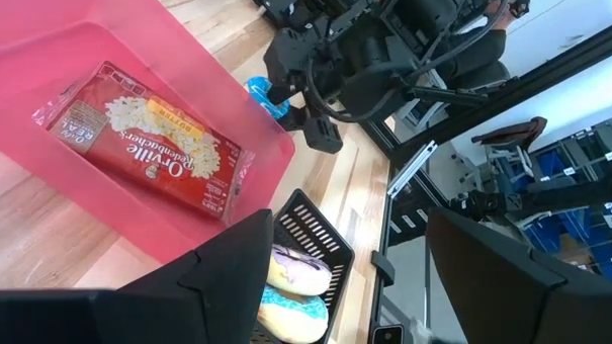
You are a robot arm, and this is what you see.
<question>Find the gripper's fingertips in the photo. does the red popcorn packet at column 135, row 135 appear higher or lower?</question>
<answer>higher</answer>
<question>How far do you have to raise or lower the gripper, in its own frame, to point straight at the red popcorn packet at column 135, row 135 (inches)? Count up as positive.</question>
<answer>-0.8</answer>
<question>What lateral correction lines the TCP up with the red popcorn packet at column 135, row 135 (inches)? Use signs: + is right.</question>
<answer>-7.3</answer>
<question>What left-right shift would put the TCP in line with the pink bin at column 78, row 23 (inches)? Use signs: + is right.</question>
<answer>-10.0</answer>
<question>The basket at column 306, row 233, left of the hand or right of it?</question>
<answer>left</answer>
